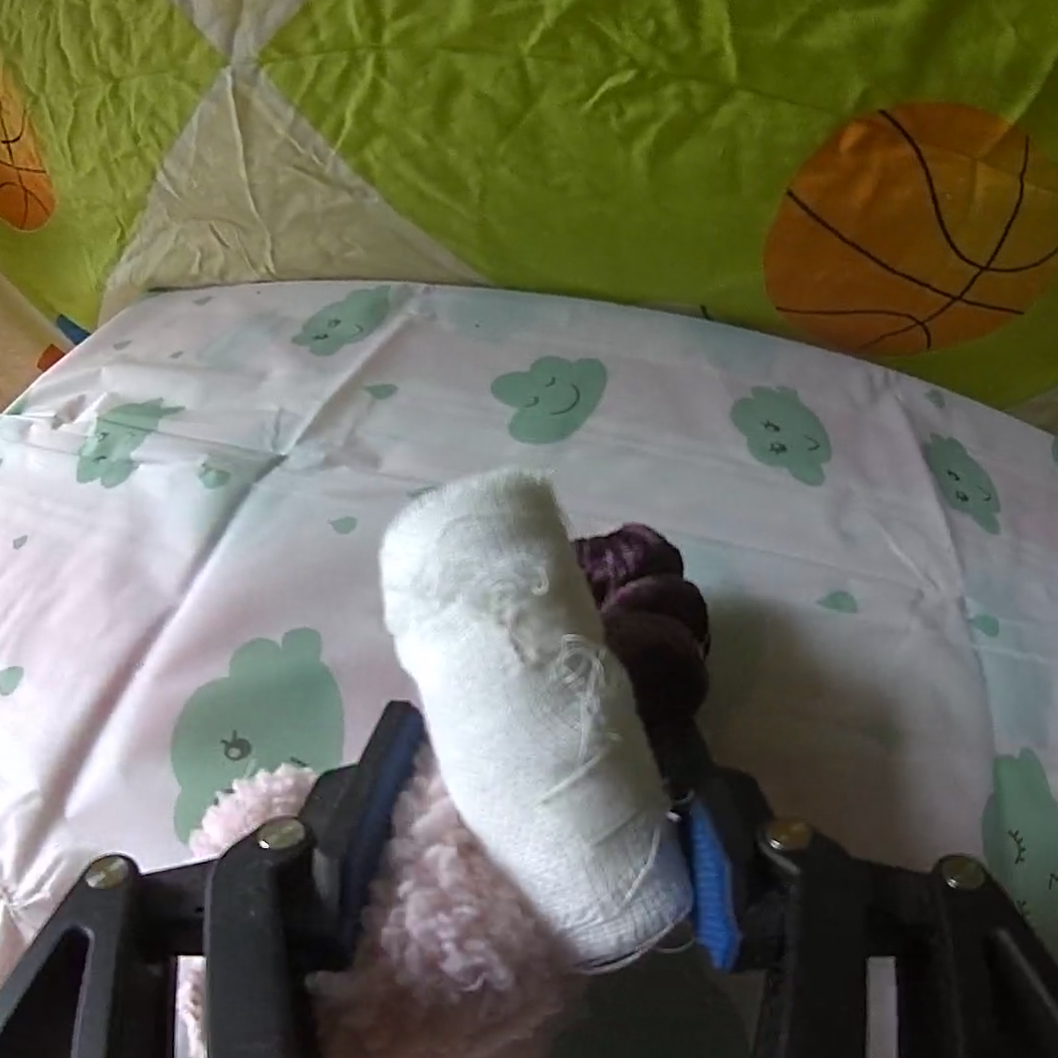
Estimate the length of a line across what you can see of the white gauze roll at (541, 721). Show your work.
True span ≈ 3.1 cm
Endpoints: (437, 759), (630, 689)
Apparent span = √((630 − 437)² + (759 − 689)²) = 205 px
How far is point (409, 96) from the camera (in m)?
0.20
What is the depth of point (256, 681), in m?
0.14
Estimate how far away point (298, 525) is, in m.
0.18
